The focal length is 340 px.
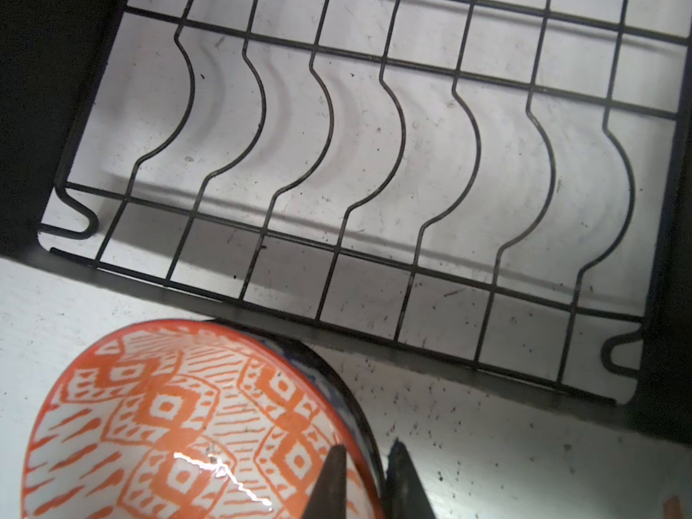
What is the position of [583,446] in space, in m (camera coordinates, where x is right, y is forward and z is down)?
(0.115, 0.153, 0.085)

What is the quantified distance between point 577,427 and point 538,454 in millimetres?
23

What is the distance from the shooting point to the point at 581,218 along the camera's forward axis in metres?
0.153

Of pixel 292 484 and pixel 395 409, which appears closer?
pixel 292 484

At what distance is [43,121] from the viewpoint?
16.4 centimetres

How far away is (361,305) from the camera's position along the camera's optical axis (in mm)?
165

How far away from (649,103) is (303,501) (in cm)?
22.2

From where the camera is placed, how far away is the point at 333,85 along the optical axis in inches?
6.90

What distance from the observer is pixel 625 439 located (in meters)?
0.151

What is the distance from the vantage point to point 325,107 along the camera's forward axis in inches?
6.87

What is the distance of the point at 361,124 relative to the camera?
0.559 feet

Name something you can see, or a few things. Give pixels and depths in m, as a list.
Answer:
- orange bowl (181, 440): 0.119 m

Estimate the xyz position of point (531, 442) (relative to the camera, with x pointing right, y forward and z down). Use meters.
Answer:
(0.091, 0.156, 0.084)

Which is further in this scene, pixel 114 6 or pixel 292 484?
pixel 114 6

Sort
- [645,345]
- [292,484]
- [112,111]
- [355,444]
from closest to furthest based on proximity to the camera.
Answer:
[355,444], [292,484], [645,345], [112,111]

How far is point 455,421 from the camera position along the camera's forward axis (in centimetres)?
16.2

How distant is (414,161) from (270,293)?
0.094 m

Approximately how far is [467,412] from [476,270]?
6.6 centimetres
